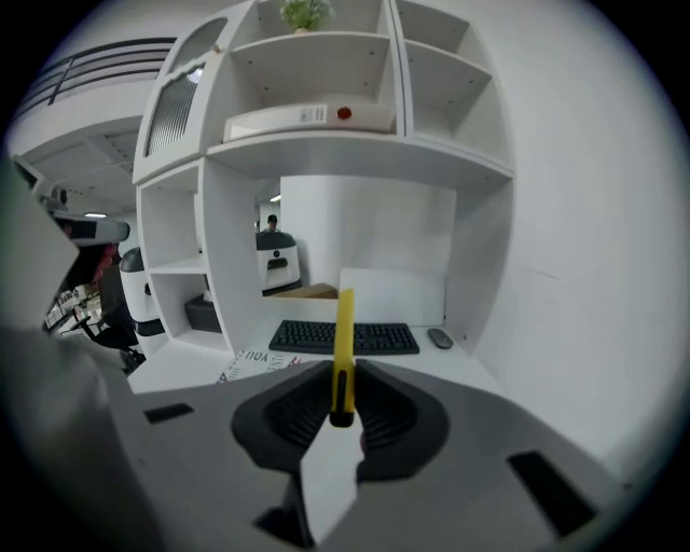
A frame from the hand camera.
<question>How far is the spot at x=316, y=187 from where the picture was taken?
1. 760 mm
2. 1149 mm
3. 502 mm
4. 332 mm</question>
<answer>2.</answer>
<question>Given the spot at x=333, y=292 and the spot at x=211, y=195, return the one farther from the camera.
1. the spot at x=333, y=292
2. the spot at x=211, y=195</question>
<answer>1.</answer>
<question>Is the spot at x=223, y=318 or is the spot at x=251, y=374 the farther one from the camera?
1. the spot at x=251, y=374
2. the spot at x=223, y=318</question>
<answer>2.</answer>
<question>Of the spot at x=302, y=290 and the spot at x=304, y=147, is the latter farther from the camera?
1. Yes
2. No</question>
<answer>2.</answer>
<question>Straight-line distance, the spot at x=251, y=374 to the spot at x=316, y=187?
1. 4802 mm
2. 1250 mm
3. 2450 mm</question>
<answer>2.</answer>
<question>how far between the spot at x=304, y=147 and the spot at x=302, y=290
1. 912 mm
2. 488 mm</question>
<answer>1.</answer>
